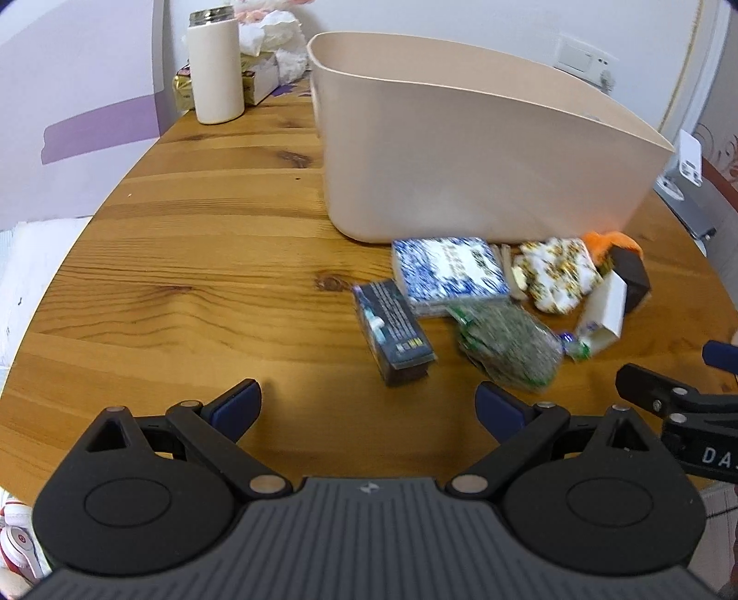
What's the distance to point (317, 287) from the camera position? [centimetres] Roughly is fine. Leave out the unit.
21
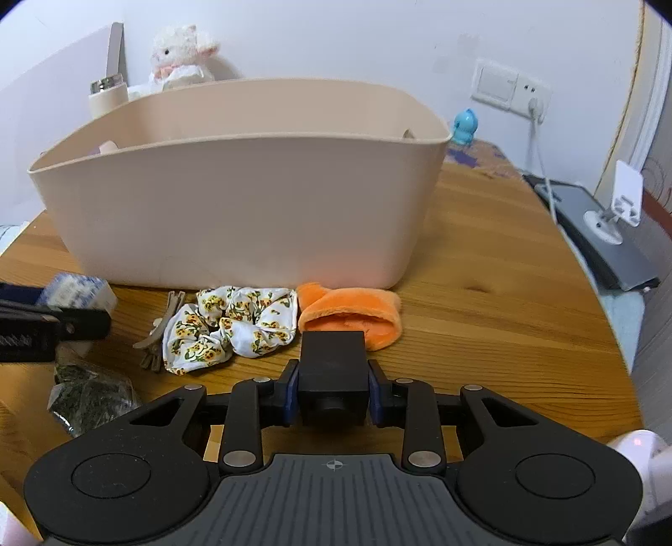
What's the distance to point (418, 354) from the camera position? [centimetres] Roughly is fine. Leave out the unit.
19
